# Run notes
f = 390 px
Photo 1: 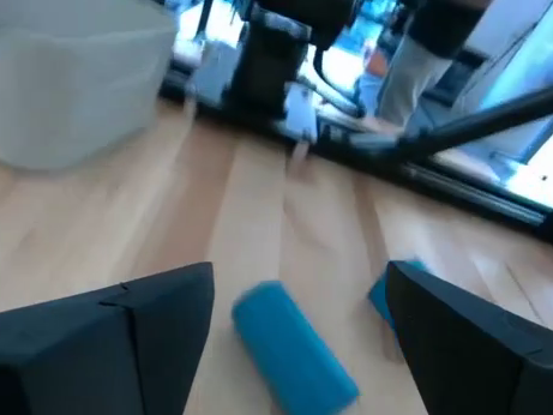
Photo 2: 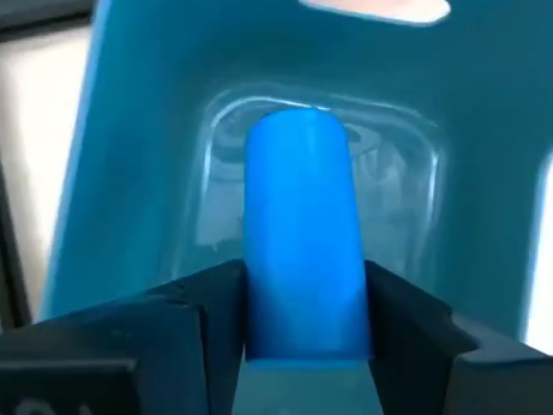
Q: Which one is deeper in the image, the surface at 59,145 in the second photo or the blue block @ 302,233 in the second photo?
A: surface at 59,145 in the second photo
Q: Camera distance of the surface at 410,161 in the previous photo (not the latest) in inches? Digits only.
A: 15.4
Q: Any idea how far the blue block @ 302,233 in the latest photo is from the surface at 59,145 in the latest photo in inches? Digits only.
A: 5.4
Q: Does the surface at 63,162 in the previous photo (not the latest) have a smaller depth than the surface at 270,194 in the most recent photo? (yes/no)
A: No.
